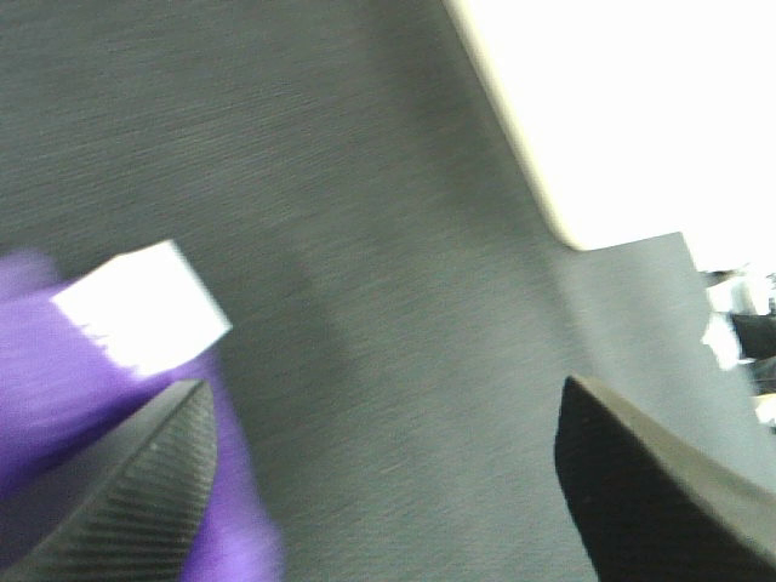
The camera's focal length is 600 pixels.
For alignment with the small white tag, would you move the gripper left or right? Left.
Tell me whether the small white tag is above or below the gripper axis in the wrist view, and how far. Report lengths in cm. 1.4 centimetres up.
